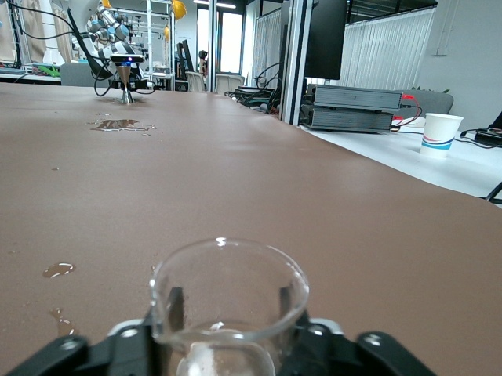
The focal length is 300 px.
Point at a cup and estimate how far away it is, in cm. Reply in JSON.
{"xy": [229, 297], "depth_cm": 18.2}
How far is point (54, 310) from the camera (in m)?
0.159
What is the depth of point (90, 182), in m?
0.331
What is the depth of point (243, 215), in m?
0.283
